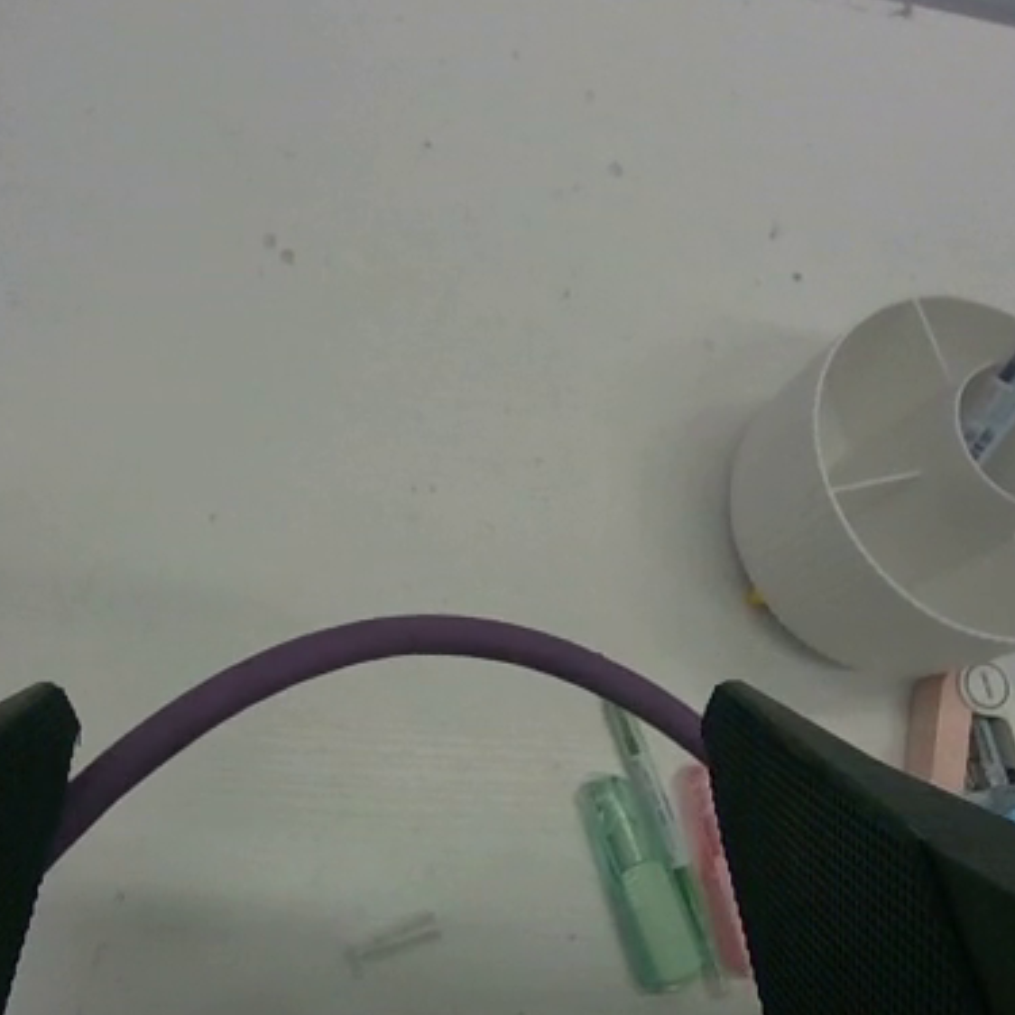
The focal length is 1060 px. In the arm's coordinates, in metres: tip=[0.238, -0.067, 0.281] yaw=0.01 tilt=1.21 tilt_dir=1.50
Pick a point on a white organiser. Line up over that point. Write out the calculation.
White organiser: pixel (908, 556)
Where the gripper would land: (260, 902)
Error right in the image: about 0.253 m
Error up in the image: about 0.134 m
Image right, in the arm's axes = (cos(yaw), sin(yaw)) = (cos(0.01), sin(0.01)) = (1.000, 0.010)
Image up, in the arm's axes = (-sin(yaw), cos(yaw)) = (-0.010, 1.000)
Move = error right * image right + error up * image up = 0.253 * (1.000, 0.010) + 0.134 * (-0.010, 1.000) = (0.252, 0.137) m
New position = tip + move = (0.238, -0.067) + (0.252, 0.137) = (0.490, 0.070) m
Distance to move = sqrt(0.252^2 + 0.137^2) = 0.287 m
Lined up before moving (within 0.02 m)? 0.287 >= 0.02, so no
